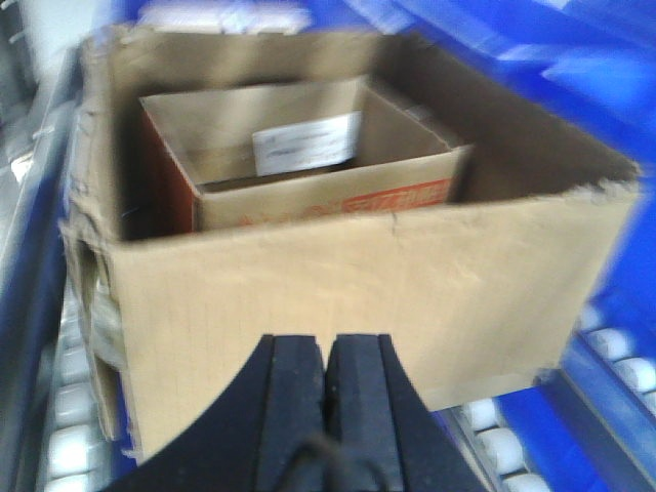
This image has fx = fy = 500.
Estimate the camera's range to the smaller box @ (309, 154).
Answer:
Around 19.0 inches.
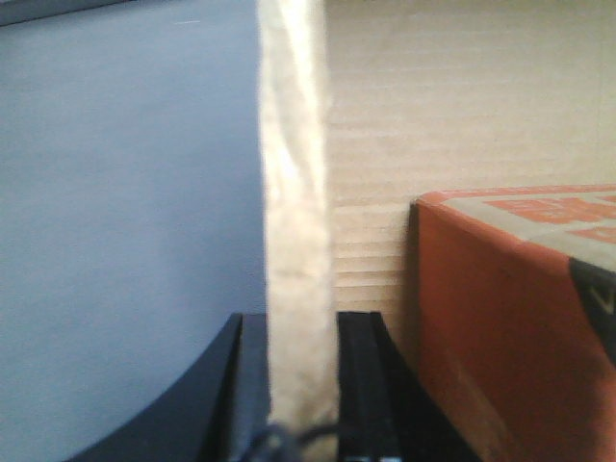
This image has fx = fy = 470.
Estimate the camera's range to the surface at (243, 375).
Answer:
Around 3.6 inches.
